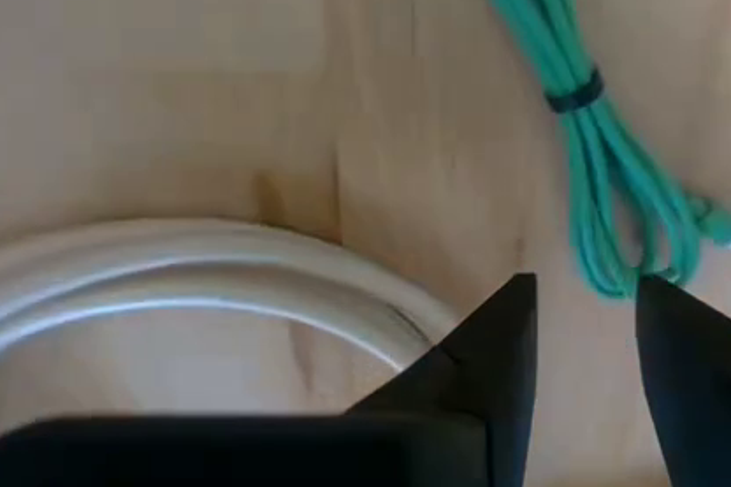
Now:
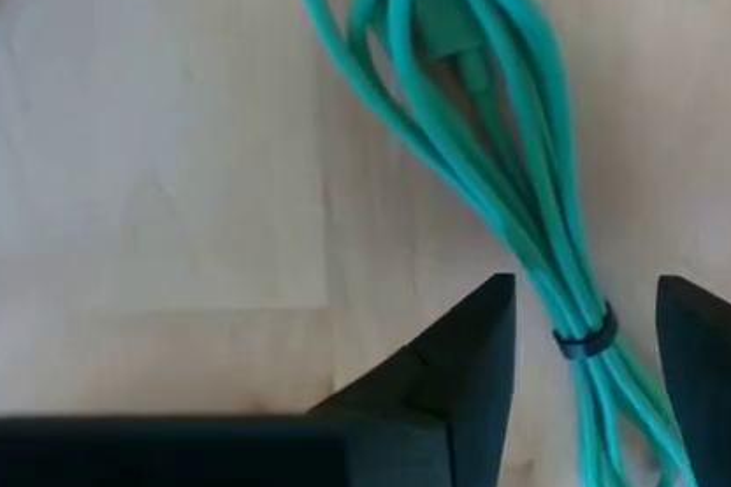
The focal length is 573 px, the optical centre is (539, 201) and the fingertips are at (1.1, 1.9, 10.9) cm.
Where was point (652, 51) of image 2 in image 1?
out of view
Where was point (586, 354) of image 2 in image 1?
[576, 104]
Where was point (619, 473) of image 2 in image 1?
[611, 235]
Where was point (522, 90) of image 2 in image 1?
out of view
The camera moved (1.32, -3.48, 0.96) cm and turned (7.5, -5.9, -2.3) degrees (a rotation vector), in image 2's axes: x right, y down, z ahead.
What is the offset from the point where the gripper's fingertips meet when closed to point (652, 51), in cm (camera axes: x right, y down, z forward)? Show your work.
Match in image 1: out of view, so can't triangulate
Estimated depth ≈ 11.1 cm
Right of the camera = (x - centre x) * depth / focal length = (652 - 539) * 11.1 / 573 = 2.2 cm
Down from the camera = (y - centre y) * depth / focal length = (51 - 201) * 11.1 / 573 = -2.9 cm
From the fingertips = (right, down, depth) - fingertips = (2.2, -2.9, 11.1) - (1.1, 1.9, 10.9) = (1.1, -4.8, 0.2) cm
Between the fingers? no
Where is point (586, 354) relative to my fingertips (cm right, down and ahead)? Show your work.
Match in image 1: (576, 104)
Lens distortion: small
Without the rotation = (576, 104) rotated by (-7.5, 5.9, 2.3) degrees = (637, 182)
Disparity in y = 182 - 354 = -172 px
Pixels from centre = 182 - 201 = -19 px
Depth = (focal length * move down - pixels from centre * move ahead) / disparity = (573 * (-3.48) - (-19) * 0.96) / (-172) = (-1994.04 - (-18.24)) / (-172) = -1975.8 / (-172) = 11.5 cm
Right of the camera = (x - centre x) * depth / focal length = (586 - 539) * 11.5 / 573 = 0.9 cm
Down from the camera = (y - centre y) * depth / focal length = (354 - 201) * 11.5 / 573 = 3.1 cm
From the fingertips = (right, down, depth) - fingertips = (0.9, 3.1, 11.5) - (1.1, 1.9, 10.9) = (-0.2, 1.2, 0.6) cm
Between the fingers? maybe
